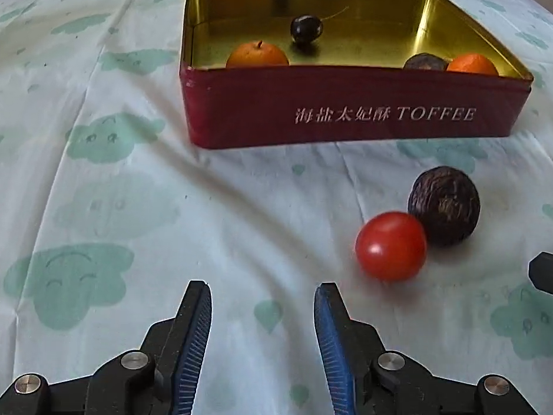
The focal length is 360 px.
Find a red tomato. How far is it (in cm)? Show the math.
Position in the image: (391, 241)
Edges: (390, 211), (390, 280)
Size in the image = 280 - 211 = 69 px
Physical size ≈ 2.9 cm
Depth = focal length · physical size / size in the image = 360 · 2.9 / 69 = 15.1 cm
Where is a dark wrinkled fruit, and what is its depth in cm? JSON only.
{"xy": [443, 201], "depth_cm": 15.5}
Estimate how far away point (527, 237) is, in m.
0.168
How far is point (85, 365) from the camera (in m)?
0.125
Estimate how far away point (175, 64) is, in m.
0.265
